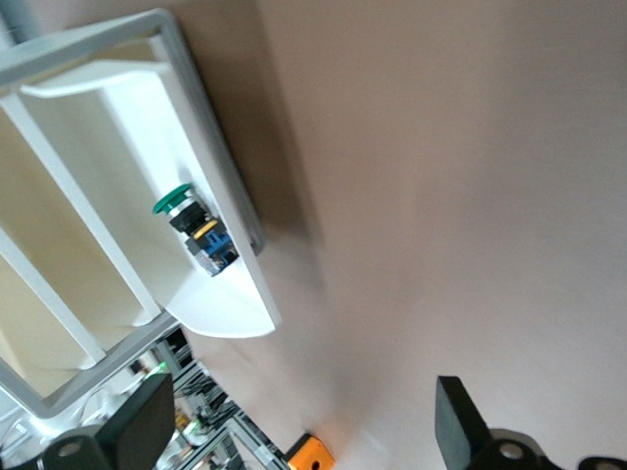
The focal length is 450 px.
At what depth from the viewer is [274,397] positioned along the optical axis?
1037 mm

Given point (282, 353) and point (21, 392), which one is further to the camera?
point (282, 353)

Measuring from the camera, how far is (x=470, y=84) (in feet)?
0.766

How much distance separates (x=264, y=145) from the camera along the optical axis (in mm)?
425

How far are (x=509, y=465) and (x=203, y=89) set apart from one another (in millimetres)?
428

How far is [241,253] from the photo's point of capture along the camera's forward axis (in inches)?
16.13

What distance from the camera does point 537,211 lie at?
0.247m

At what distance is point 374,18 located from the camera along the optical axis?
255mm

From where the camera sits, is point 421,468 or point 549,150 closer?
point 549,150

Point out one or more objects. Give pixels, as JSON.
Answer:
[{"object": "drawer floor", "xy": [101, 180]}]

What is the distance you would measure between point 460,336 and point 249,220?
10.64 inches

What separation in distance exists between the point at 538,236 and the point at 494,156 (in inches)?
2.17

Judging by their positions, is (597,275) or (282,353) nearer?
(597,275)

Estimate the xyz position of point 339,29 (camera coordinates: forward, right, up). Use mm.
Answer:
(278, 17, 130)

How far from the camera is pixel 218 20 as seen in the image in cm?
36.8

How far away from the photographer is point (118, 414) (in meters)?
0.125

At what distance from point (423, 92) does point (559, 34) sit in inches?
3.23

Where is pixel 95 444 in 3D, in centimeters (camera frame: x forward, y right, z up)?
(11.1, -5.3, -5.1)
